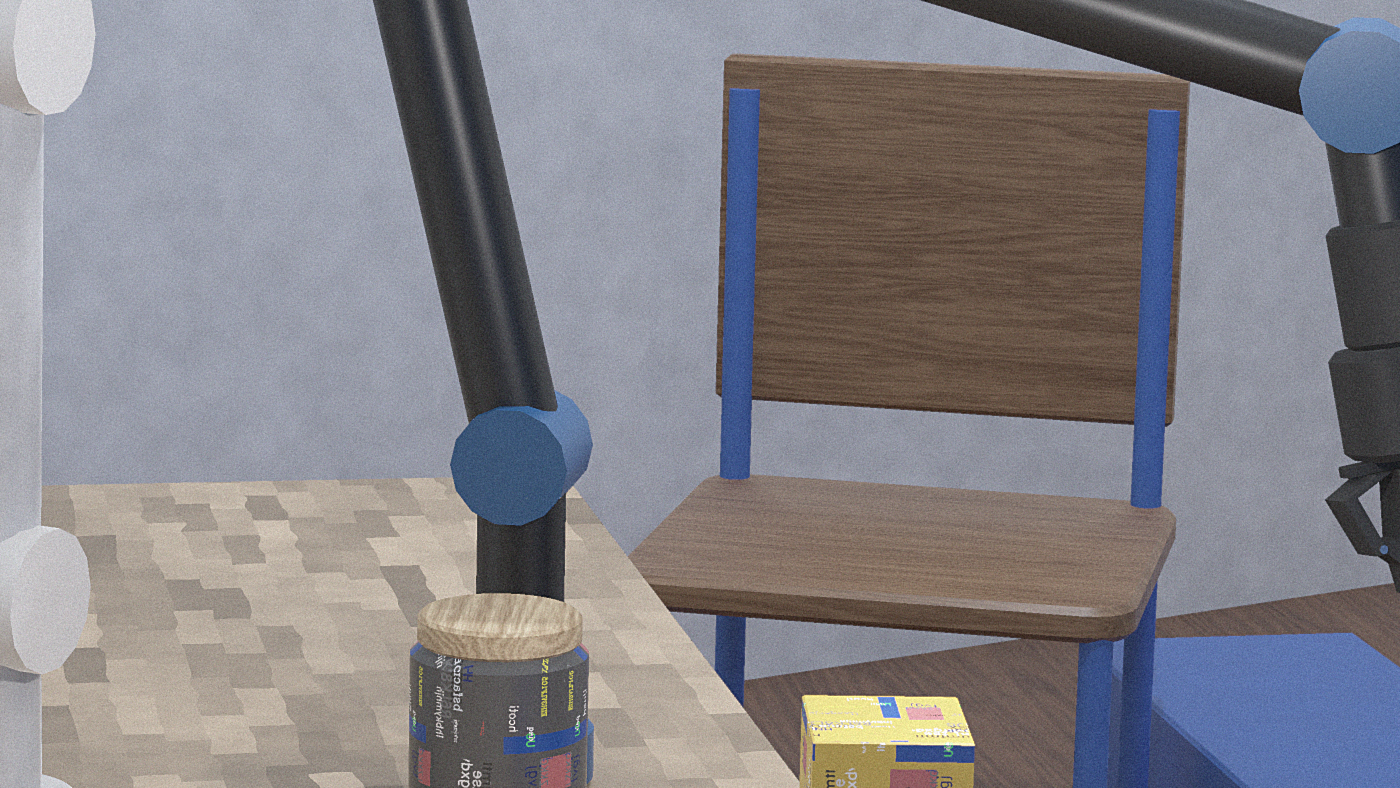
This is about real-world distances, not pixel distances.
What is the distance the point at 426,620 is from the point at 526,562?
17.8cm

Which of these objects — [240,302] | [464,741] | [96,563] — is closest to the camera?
[464,741]

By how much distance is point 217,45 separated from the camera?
4.286 meters

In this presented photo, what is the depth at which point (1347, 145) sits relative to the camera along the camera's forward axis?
2.060 metres

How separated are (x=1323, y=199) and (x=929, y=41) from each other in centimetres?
66.8

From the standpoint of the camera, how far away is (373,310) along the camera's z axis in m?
4.446

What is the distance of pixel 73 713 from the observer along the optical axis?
7.627ft

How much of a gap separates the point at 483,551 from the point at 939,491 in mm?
1589

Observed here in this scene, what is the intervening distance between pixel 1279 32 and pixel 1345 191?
88mm

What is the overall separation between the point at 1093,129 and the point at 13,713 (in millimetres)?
1805

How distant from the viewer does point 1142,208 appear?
364.4 cm

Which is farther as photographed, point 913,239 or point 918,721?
point 913,239

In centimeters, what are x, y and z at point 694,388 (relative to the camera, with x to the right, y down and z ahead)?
(-0.6, -0.6, 469.7)

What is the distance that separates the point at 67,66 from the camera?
1979 mm

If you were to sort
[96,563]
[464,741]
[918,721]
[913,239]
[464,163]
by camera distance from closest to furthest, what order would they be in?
[918,721]
[464,741]
[464,163]
[96,563]
[913,239]

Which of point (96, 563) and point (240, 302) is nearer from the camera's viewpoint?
point (96, 563)

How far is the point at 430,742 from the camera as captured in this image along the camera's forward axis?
6.542 feet

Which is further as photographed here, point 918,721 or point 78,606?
point 78,606

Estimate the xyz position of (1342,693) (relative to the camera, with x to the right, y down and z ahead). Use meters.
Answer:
(0.610, 0.285, 3.876)

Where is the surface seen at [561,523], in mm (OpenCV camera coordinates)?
(-74, 69, 2179)

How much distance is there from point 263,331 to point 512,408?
7.416 ft

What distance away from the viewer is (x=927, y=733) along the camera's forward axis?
1.629m

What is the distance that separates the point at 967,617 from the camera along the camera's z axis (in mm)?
3335
